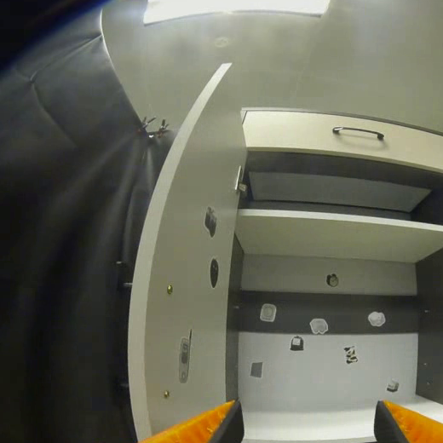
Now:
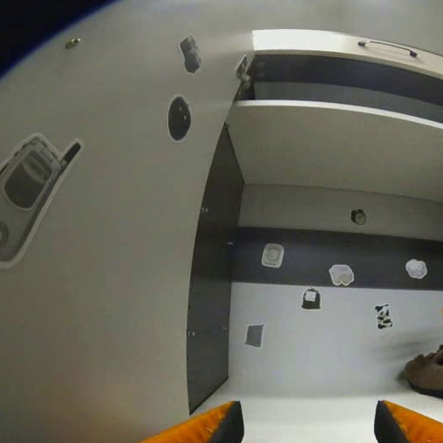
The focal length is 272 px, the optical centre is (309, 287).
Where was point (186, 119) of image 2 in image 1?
[215, 268]
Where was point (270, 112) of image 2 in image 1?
[263, 218]
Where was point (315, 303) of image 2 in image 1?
[300, 346]
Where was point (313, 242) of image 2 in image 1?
[298, 301]
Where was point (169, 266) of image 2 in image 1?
[217, 350]
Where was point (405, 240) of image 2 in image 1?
[369, 296]
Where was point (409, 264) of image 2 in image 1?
[371, 315]
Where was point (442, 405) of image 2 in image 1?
hidden
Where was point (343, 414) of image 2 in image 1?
[322, 422]
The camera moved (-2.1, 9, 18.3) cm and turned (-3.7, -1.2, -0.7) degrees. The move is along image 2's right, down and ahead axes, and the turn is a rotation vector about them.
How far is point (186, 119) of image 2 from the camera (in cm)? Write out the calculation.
In image 1: (215, 268)
Lens distortion: too large to triangulate
Estimated depth ≈ 15.0 cm
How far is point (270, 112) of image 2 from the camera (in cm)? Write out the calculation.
In image 1: (263, 218)
Lens distortion: too large to triangulate
Estimated depth ≈ 29.0 cm
